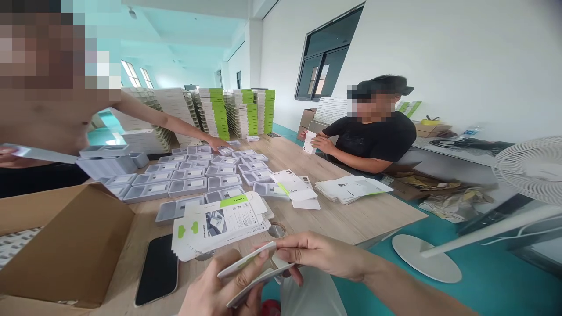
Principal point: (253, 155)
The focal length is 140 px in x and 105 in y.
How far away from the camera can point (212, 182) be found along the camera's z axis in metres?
0.58

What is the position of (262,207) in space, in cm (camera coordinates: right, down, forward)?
(2.8, 20.7, 41.2)

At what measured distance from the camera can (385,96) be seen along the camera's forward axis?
2.222 feet

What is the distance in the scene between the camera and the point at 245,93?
101.0 cm

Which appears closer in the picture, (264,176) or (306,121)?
(264,176)

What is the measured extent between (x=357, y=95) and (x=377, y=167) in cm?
52.5

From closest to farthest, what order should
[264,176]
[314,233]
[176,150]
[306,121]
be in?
[314,233]
[264,176]
[176,150]
[306,121]

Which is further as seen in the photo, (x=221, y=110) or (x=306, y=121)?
(x=306, y=121)

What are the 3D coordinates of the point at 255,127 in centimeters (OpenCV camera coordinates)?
(2.0, -30.7, 110.2)

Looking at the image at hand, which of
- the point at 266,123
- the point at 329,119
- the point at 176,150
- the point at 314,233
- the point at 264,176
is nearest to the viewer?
the point at 314,233

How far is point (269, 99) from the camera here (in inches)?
41.94

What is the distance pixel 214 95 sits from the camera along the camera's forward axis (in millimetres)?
864

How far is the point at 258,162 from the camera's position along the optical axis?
29.07 inches

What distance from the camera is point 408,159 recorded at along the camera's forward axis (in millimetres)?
1521

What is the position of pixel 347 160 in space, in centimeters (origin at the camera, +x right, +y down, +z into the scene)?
(51.8, 3.2, 74.5)

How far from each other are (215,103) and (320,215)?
965 mm

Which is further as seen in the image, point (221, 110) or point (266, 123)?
point (266, 123)

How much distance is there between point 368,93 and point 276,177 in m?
0.77

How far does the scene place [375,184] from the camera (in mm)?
560

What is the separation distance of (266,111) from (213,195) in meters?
0.96

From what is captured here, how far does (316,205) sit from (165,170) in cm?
68.7

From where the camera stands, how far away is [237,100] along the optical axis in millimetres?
1016

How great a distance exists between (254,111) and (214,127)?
13.49 inches
